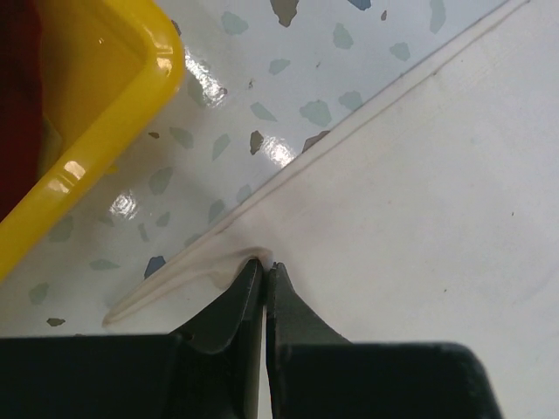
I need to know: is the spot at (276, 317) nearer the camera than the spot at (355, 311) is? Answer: yes
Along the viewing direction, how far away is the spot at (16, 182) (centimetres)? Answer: 14.1
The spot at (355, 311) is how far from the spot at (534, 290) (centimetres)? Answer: 13.3
